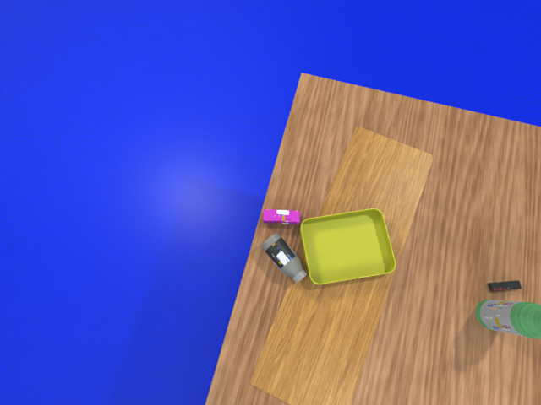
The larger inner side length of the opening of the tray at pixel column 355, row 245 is 18 cm.
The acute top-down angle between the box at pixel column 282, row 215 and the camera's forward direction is 86°.
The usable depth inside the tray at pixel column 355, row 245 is 2 cm.
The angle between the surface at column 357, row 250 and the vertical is 90°.
